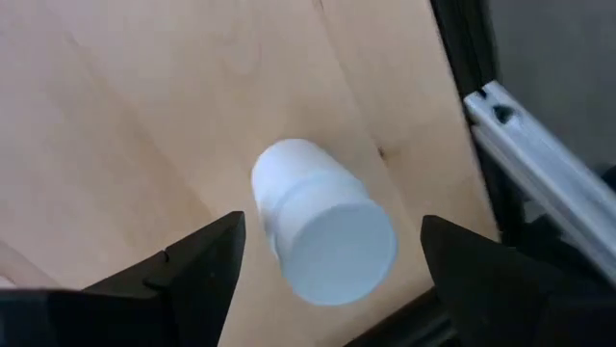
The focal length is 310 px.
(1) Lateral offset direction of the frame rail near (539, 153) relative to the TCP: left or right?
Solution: Right
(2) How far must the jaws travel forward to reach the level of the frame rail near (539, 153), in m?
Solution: Approximately 0.070 metres
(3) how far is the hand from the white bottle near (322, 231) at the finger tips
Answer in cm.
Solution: Approximately 1.4 centimetres
